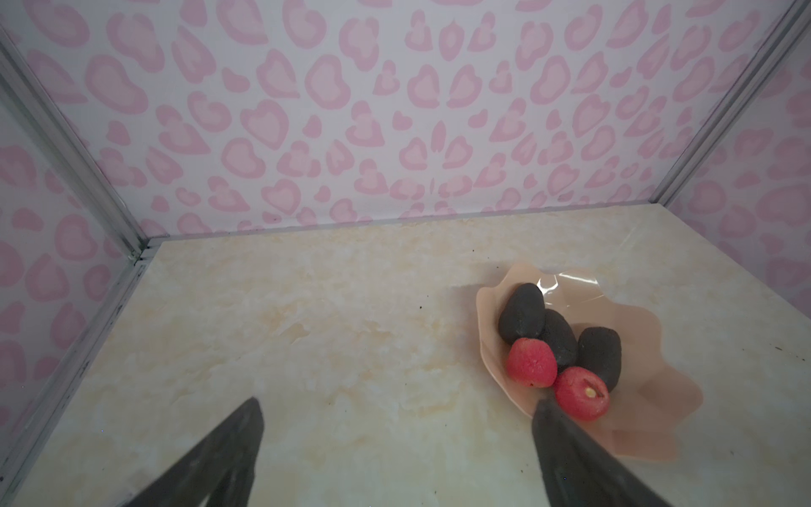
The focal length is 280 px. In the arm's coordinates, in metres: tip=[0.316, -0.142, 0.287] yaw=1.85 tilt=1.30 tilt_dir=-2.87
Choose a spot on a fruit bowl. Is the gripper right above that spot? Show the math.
Fruit bowl: pixel (654, 395)
Where the gripper would land: below the image
Gap right in the image: about 0.326 m
Gap up in the image: about 0.107 m
Image right, in the arm's axes = (cos(yaw), sin(yaw)) = (cos(1.85), sin(1.85)) = (-0.276, 0.961)
Image up, in the arm's axes = (-sin(yaw), cos(yaw)) = (-0.961, -0.276)
Move = gap right * image right + gap up * image up = 0.326 * (-0.276, 0.961) + 0.107 * (-0.961, -0.276) = (-0.193, 0.284) m
New position = tip + move = (0.316, -0.142) + (-0.193, 0.284) = (0.123, 0.142) m
Length of the move = sqrt((-0.193)^2 + 0.284^2) = 0.343 m
Lined up (within 0.02 m)? 0.343 >= 0.02, so no
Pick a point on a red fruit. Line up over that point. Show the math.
Red fruit: pixel (530, 360)
Where the gripper would land: below the image
Gap right in the image: about 0.170 m
Gap up in the image: about 0.130 m
Image right, in the arm's axes = (cos(yaw), sin(yaw)) = (cos(1.85), sin(1.85)) = (-0.276, 0.961)
Image up, in the arm's axes = (-sin(yaw), cos(yaw)) = (-0.961, -0.276)
Move = gap right * image right + gap up * image up = 0.170 * (-0.276, 0.961) + 0.130 * (-0.961, -0.276) = (-0.172, 0.127) m
New position = tip + move = (0.316, -0.142) + (-0.172, 0.127) = (0.144, -0.015) m
Length of the move = sqrt((-0.172)^2 + 0.127^2) = 0.214 m
Lined up before the move (within 0.02 m)? 0.214 >= 0.02, so no
